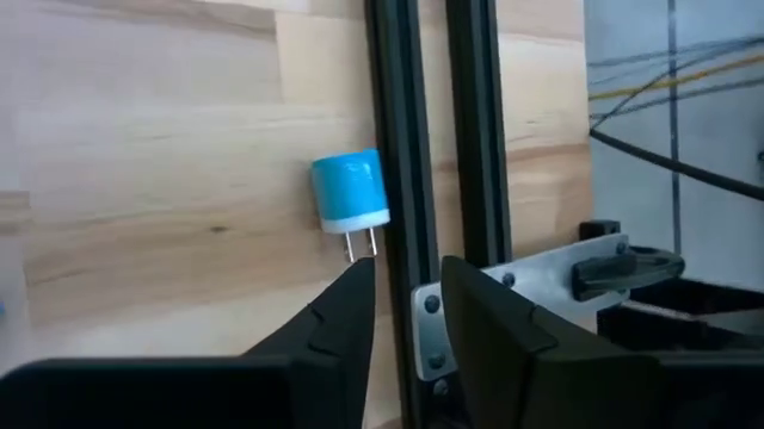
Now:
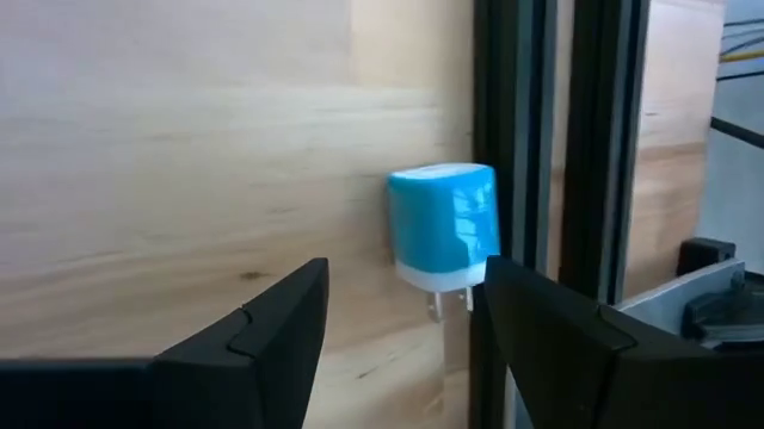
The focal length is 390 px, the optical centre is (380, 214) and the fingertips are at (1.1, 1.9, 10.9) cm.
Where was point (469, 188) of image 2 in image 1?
[360, 164]
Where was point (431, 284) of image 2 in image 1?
[339, 228]
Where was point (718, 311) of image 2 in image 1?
[602, 271]
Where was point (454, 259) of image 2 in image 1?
[351, 210]
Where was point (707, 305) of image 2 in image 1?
[592, 266]
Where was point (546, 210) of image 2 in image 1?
[431, 187]
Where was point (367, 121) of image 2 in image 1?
[294, 126]
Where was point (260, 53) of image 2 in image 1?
[218, 84]
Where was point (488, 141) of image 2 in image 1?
[385, 139]
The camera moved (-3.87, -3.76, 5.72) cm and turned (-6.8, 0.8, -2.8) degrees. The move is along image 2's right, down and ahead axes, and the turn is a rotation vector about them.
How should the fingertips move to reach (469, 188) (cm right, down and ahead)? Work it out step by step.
Match in image 1: (360, 164)
Lens distortion: small
With the camera's turn undone = (360, 164) rotated by (6.8, -0.8, 2.8) degrees = (358, 115)
Disparity in x = 358 - 469 = -111 px
Pixels from centre = 358 - 380 = -22 px
Depth = (focal length · move right - pixels from centre · move ahead) / disparity = (390 · (-3.87) - (-22) · 5.72) / (-111) = (-1509.3 - (-125.84)) / (-111) = -1383.46 / (-111) = 12.5 cm
Right of the camera = (x - centre x) · depth / focal length = (469 - 380) · 12.5 / 390 = 2.9 cm
Down from the camera = (y - centre y) · depth / focal length = (188 - 214) · 12.5 / 390 = -0.8 cm
Offset = (right, down, depth) - fingertips = (2.9, -0.8, 12.5) - (1.1, 1.9, 10.9) = (1.8, -2.7, 1.6) cm
Would closing now pinch that exact spot? no
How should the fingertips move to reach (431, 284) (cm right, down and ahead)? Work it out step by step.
Match in image 1: (339, 228)
Lens distortion: small
With the camera's turn undone = (339, 228) rotated by (6.8, -0.8, 2.8) degrees = (334, 179)
Disparity in y = 179 - 284 = -105 px
Pixels from centre = 179 - 214 = -35 px
Depth = (focal length · move down - pixels from centre · move ahead) / disparity = (390 · (-3.76) - (-35) · 5.72) / (-105) = (-1466.4 - (-200.2)) / (-105) = -1266.2 / (-105) = 12.1 cm
Right of the camera = (x - centre x) · depth / focal length = (431 - 380) · 12.1 / 390 = 1.6 cm
Down from the camera = (y - centre y) · depth / focal length = (284 - 214) · 12.1 / 390 = 2.2 cm
Offset = (right, down, depth) - fingertips = (1.6, 2.2, 12.1) - (1.1, 1.9, 10.9) = (0.5, 0.3, 1.2) cm
Would closing now pinch that exact spot? maybe
